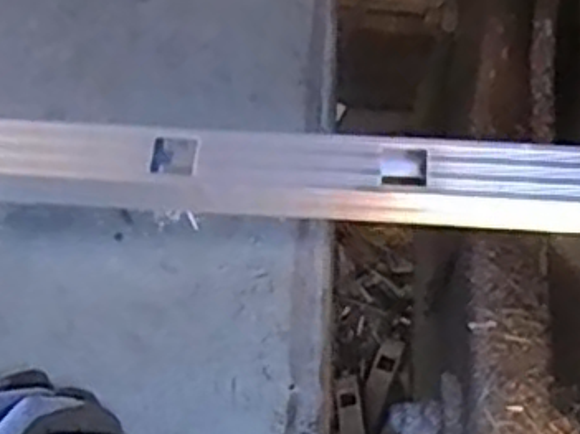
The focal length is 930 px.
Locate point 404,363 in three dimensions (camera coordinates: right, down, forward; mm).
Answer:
(168, 217, 1366)

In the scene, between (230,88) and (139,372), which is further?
(230,88)

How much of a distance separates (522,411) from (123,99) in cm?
43.1

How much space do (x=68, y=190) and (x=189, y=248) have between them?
80 millimetres

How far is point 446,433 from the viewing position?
852mm

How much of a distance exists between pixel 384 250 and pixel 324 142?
97.5 cm

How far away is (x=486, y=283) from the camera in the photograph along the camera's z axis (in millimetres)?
855

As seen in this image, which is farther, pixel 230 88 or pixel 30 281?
pixel 230 88

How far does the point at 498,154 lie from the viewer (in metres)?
0.54

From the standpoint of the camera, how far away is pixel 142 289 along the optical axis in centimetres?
55.5

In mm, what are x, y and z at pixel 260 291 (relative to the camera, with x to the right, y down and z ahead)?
(-18, 45, 554)

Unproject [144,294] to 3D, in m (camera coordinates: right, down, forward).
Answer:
(-0.087, 0.047, 0.553)

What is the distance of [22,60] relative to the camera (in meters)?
0.65

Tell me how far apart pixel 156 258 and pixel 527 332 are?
15.98 inches

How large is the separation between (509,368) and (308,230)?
1.070ft

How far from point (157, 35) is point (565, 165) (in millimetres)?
291

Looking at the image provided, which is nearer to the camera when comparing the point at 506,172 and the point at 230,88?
the point at 506,172

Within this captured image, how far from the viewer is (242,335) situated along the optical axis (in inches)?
21.22

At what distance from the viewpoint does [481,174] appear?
0.54 meters

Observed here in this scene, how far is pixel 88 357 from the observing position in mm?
539

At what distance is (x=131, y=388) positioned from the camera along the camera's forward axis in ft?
1.74
